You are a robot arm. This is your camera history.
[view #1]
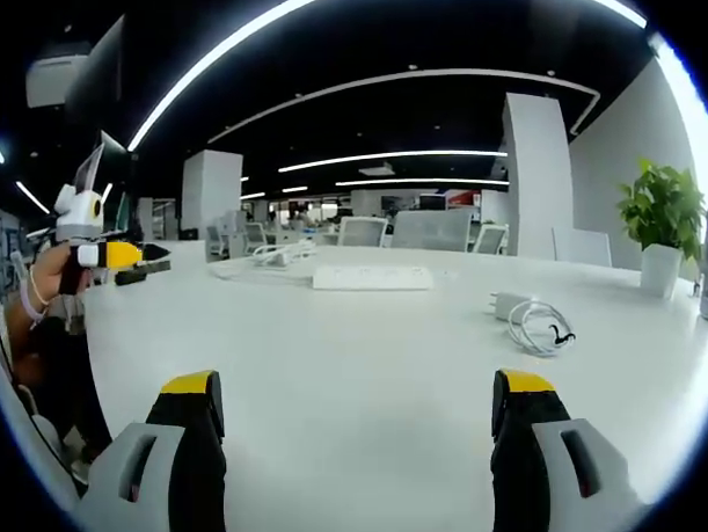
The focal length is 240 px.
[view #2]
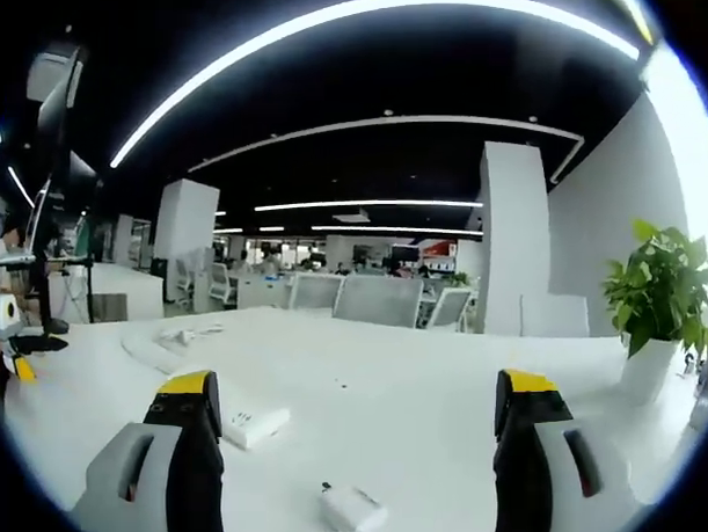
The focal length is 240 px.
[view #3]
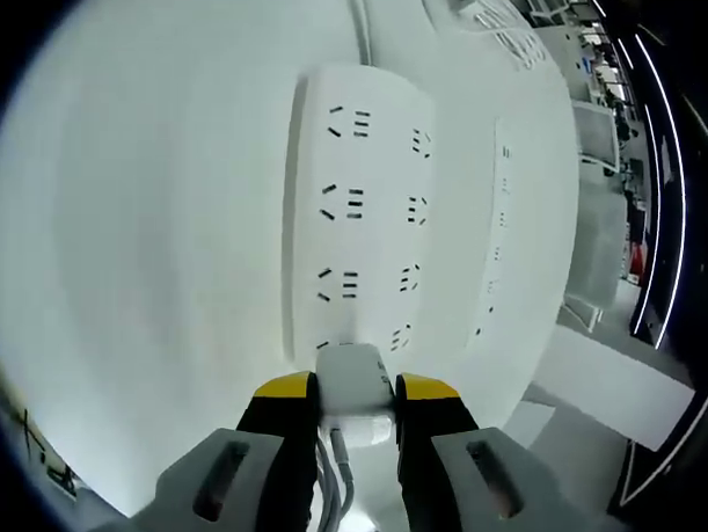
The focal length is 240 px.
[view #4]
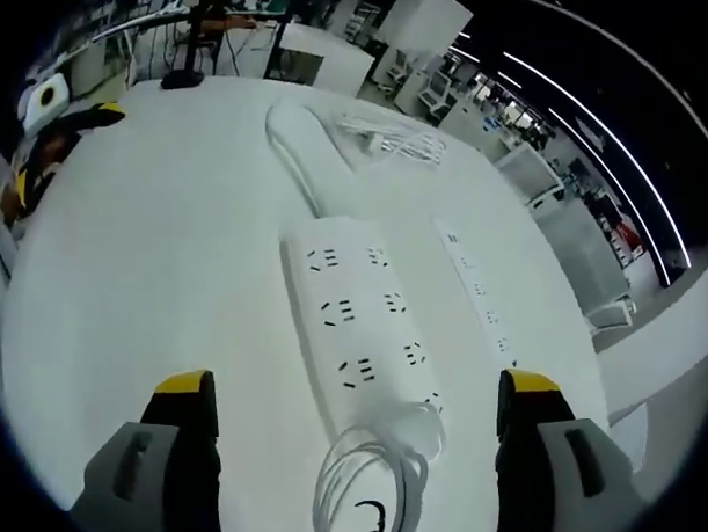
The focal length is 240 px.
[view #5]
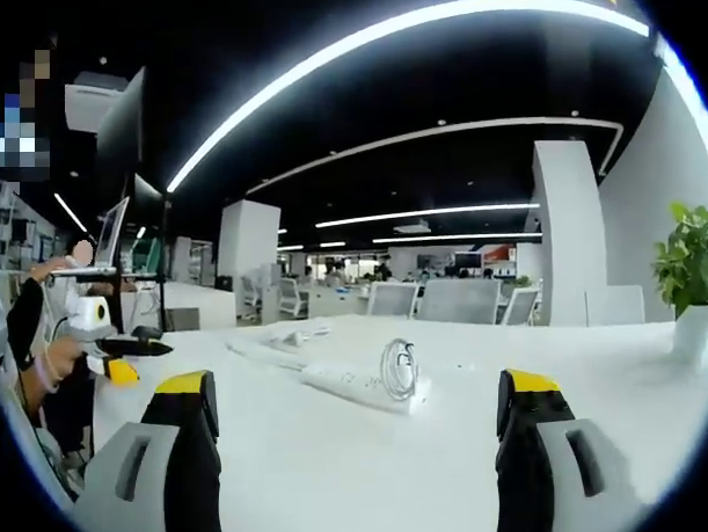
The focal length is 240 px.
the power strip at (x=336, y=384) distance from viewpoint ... 0.35 m
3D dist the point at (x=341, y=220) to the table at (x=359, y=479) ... 4.92 m
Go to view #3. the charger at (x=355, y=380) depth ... 0.10 m
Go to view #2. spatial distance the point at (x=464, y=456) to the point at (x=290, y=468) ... 0.21 m
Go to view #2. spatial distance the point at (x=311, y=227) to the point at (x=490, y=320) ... 3.40 m
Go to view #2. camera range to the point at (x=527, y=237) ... 2.21 m
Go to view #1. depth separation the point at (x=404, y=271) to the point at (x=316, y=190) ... 4.38 m
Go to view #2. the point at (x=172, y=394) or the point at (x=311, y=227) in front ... the point at (x=172, y=394)
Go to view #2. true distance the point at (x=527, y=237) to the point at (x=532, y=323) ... 1.79 m
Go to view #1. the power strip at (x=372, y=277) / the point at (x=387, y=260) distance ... 0.37 m
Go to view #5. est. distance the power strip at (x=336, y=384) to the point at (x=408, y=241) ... 4.58 m
